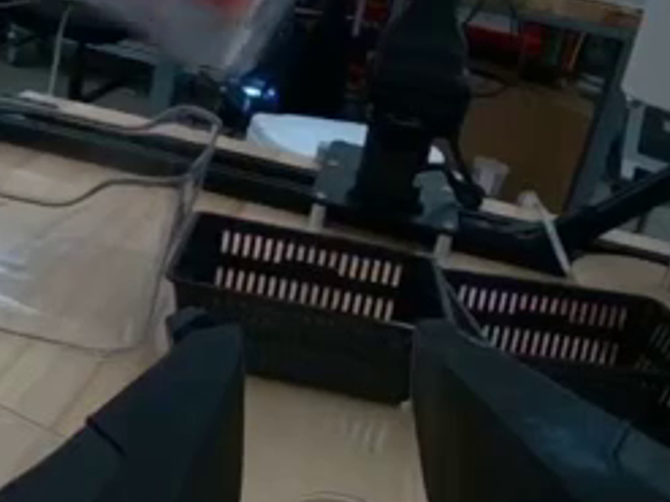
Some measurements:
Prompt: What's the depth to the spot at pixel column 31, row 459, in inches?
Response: 14.8in or so.

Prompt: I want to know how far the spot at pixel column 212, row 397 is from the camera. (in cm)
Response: About 8.1cm from the camera.

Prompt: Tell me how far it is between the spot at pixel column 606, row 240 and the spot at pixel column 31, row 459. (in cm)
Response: Close to 53.8cm.

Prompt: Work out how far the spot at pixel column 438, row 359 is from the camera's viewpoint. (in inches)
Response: Approximately 3.8in.

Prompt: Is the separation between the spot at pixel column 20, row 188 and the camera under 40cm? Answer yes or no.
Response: No.

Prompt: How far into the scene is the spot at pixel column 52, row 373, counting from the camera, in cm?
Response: It's about 43.9cm away.

